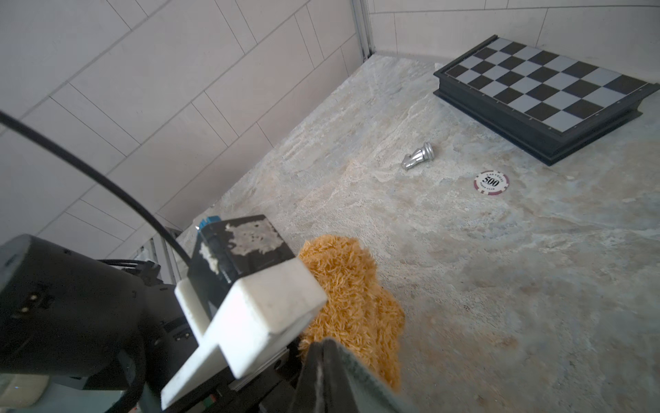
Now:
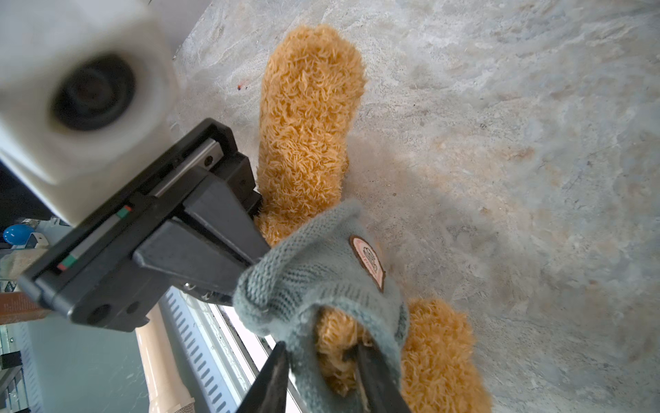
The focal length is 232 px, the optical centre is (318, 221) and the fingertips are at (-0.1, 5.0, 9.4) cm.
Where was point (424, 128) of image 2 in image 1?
[415, 301]
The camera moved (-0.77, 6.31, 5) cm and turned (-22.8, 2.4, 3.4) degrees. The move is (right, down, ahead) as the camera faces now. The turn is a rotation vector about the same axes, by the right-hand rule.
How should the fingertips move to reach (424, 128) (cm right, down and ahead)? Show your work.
In image 1: (415, 301)
Lens distortion: small, but non-square pixels can throw off triangulation
Depth ≈ 26.2 cm
Right of the camera ≈ 12.1 cm
Down from the camera ≈ -9.9 cm
Offset = (right, down, depth) - fingertips = (12.1, -9.9, 26.2) - (-0.1, 5.0, 9.4) = (12.2, -14.9, 16.8) cm
Between the fingers? no
